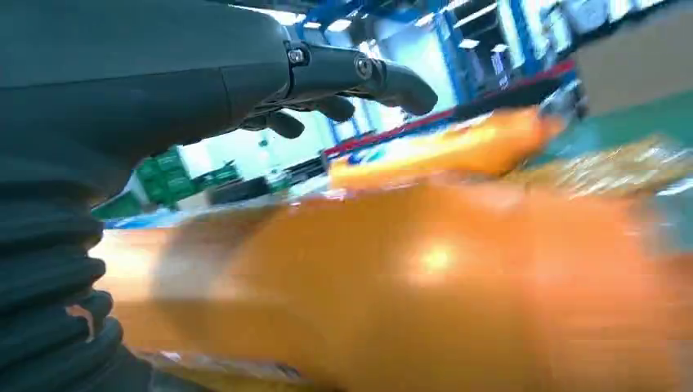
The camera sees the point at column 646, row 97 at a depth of 57cm.
